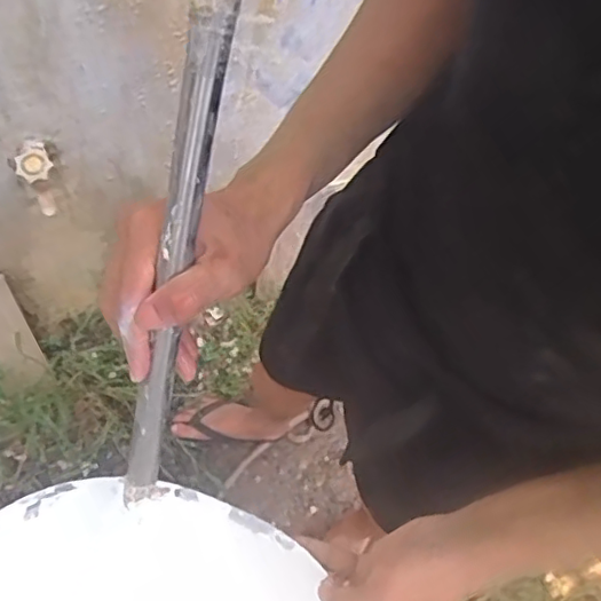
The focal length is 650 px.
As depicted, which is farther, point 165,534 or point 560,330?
point 165,534

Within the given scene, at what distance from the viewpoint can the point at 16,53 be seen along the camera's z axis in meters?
0.72

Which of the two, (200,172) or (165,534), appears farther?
(165,534)

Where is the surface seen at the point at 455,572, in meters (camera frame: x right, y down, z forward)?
(0.089, 0.158, 0.386)

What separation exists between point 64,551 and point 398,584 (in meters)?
0.22

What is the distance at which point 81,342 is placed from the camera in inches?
52.53

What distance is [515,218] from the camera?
321 millimetres

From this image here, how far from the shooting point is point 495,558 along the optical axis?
1.265 ft

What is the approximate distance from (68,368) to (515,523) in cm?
106.6

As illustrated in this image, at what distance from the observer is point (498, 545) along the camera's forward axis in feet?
1.27

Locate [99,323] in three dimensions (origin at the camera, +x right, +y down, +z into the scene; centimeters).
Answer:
(-41.9, 4.7, 133.0)

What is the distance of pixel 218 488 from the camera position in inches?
52.15

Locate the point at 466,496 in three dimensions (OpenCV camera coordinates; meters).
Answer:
(0.120, 0.143, 0.484)

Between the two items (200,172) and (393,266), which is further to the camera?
(393,266)

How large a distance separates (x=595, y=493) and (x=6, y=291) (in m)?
1.00

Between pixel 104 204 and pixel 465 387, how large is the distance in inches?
30.66

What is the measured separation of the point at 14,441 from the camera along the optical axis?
1250mm

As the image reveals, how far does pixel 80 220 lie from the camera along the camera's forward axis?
104.2 centimetres

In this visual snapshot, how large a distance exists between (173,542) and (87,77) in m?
0.60

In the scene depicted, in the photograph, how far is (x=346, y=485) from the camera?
4.591 ft

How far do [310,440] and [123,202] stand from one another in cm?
67.0
